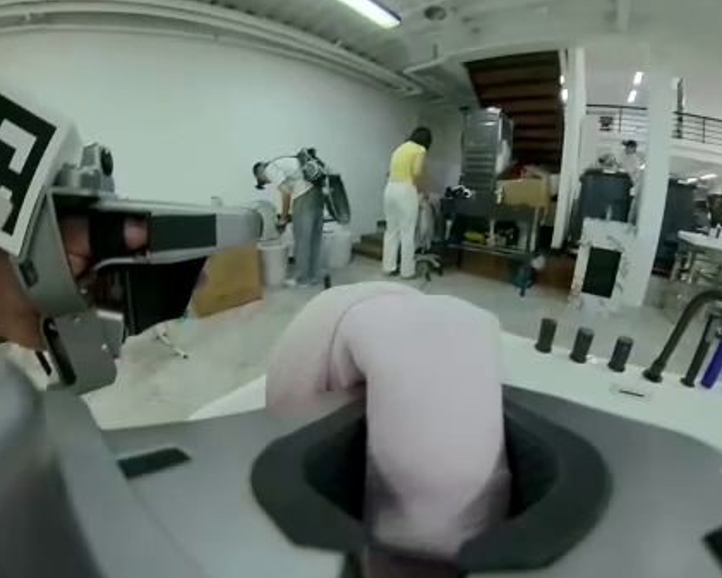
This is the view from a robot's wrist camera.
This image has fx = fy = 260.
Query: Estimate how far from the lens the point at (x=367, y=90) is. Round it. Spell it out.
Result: Three hundred twenty-two centimetres.
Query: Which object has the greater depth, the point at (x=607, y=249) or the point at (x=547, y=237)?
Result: The point at (x=547, y=237).
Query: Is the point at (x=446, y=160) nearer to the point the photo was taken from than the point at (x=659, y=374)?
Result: Nope.
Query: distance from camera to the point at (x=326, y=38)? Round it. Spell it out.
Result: Two hundred forty-three centimetres.
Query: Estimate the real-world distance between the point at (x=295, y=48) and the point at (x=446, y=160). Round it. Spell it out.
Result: Three hundred fifty-two centimetres.
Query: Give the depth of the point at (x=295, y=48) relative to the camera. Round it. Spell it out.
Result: Two hundred twenty-eight centimetres.
